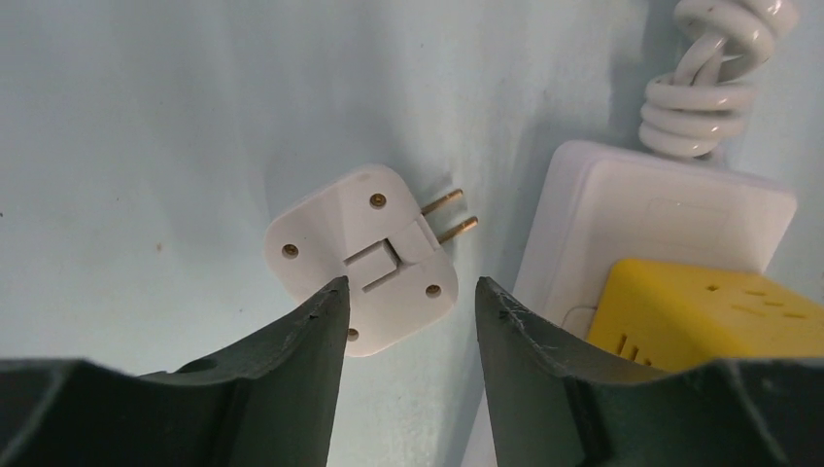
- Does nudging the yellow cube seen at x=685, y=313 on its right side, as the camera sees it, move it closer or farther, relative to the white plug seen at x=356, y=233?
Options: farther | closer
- closer
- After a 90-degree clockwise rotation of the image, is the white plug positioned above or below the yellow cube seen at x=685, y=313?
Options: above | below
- above
